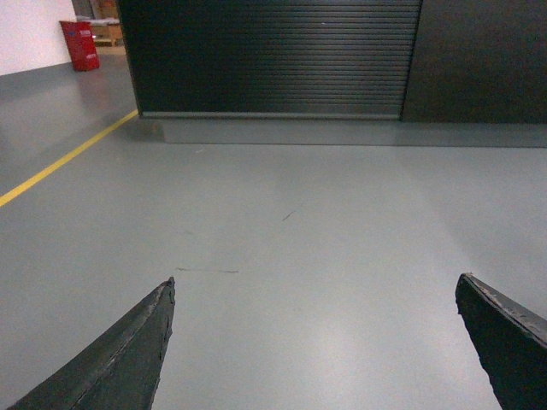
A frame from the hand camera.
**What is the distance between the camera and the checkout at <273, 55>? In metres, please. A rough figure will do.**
Its depth is about 1.57 metres.

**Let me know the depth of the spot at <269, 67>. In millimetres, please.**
The spot at <269, 67> sits about 1591 millimetres away.

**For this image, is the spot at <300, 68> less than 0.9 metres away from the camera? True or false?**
False.

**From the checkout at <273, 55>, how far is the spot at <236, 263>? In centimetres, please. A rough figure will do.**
Best guess: 104 centimetres.

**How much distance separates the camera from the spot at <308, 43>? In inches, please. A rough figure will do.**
Depth: 60 inches.

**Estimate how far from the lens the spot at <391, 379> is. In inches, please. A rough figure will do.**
About 27 inches from the camera.

